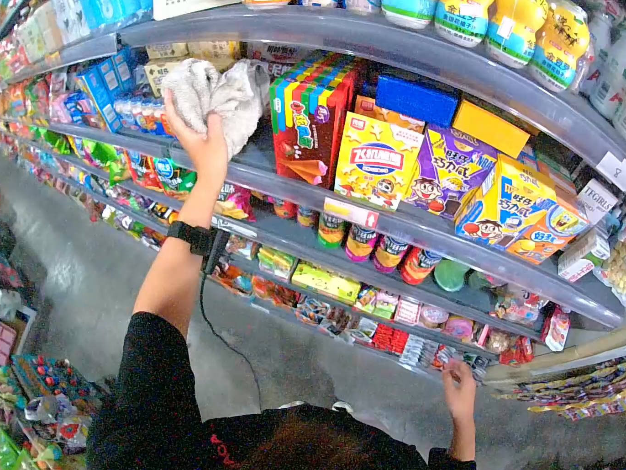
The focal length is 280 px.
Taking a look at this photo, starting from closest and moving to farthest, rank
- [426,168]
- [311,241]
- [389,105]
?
[389,105], [426,168], [311,241]

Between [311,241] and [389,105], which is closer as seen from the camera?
[389,105]

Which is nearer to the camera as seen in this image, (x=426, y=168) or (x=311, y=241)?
(x=426, y=168)

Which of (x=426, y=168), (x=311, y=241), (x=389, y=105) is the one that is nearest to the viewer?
(x=389, y=105)

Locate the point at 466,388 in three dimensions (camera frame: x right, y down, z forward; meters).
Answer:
(0.272, 0.266, 0.386)

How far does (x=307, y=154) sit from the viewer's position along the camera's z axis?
418 mm

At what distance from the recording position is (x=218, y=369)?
4.054 ft

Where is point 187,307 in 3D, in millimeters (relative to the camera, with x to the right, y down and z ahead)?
(-159, 91, 324)

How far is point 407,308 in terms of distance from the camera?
2.962 feet

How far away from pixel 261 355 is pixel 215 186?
108.3 cm

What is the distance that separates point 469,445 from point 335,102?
572mm

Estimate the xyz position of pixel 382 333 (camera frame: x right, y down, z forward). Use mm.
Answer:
(277, 390, 1051)

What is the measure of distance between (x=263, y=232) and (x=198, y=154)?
399 millimetres

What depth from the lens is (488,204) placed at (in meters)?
0.348

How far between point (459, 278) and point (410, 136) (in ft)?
1.471

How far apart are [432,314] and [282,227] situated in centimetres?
58.7

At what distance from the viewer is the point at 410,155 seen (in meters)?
0.350

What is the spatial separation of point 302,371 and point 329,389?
0.500 feet

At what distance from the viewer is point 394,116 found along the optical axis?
366 millimetres

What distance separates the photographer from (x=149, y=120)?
0.517 metres

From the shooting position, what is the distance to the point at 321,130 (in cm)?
36.6

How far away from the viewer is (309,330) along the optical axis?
1.158 m
